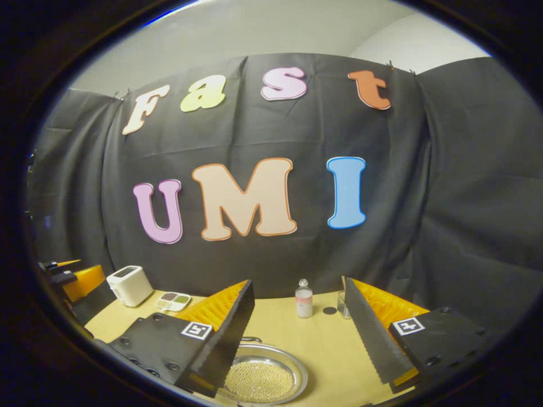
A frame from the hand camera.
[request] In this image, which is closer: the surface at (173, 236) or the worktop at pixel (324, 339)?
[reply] The surface at (173, 236) and the worktop at pixel (324, 339) differ in depth, and the closer of them is the worktop at pixel (324, 339).
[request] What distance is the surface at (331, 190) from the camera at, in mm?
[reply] The depth of the surface at (331, 190) is 661 mm.
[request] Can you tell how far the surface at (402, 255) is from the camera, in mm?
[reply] Along the camera's viewing axis, the surface at (402, 255) is 690 mm out.
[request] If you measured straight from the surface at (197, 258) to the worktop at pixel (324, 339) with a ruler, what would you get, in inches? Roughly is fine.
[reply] The surface at (197, 258) and the worktop at pixel (324, 339) sit about 24 in from each other.
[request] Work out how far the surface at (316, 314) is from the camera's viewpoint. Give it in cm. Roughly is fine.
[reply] Relative to the camera, the surface at (316, 314) sits at a depth of 56 cm.
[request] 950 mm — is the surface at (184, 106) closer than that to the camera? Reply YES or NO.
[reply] YES
